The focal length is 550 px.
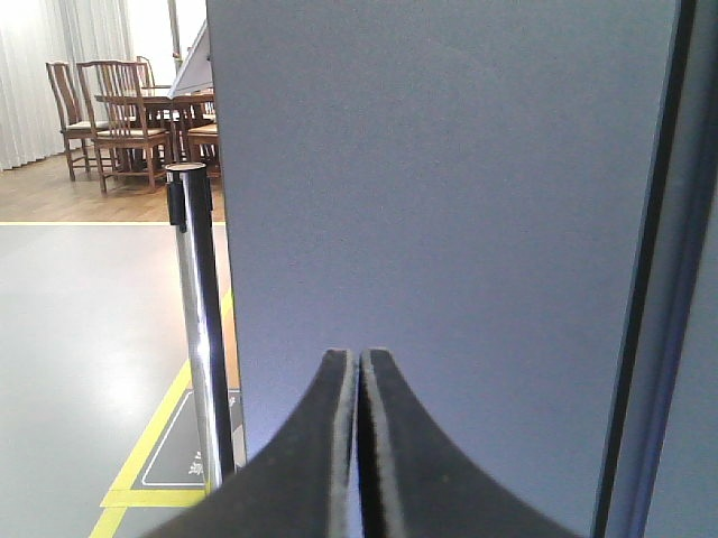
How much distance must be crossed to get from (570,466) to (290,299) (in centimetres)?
34.4

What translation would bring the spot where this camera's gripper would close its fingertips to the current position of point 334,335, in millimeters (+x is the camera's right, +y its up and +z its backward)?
(-25, -50, -419)

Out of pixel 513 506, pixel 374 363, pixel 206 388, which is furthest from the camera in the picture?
pixel 206 388

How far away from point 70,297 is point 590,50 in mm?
2869

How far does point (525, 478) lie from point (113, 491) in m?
1.283

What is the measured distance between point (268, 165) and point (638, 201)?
32.1 cm

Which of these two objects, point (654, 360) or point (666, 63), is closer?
point (666, 63)

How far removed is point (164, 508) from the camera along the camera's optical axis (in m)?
1.425

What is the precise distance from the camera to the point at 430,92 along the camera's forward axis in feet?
1.512

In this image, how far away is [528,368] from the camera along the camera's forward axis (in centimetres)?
54.8

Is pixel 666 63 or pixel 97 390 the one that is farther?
pixel 97 390

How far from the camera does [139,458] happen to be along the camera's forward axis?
1602mm

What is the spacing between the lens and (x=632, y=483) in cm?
60.8

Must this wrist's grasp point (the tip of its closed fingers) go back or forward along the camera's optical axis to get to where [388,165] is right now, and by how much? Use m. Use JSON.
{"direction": "forward", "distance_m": 0.362}

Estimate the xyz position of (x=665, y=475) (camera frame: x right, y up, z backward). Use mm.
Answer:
(311, -227, -573)

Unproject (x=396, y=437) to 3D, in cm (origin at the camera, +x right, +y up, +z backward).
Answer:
(0.5, -2.7, -8.2)

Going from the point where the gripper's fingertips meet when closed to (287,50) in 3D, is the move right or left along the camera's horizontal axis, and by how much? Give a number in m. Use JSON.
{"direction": "left", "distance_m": 0.059}

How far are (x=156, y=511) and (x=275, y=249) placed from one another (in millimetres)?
1199

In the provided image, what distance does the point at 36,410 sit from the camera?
1864 millimetres

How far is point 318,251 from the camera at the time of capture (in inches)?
20.07

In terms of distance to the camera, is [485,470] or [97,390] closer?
[485,470]

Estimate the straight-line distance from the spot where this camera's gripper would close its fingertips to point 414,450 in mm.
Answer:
42

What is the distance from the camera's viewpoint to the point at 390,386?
3.96 inches

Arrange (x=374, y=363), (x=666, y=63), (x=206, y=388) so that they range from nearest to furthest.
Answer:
(x=374, y=363) → (x=666, y=63) → (x=206, y=388)

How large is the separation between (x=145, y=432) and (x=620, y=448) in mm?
1506

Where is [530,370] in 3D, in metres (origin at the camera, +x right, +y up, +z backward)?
(0.166, -0.115, -0.548)

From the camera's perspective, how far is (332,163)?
0.483 meters
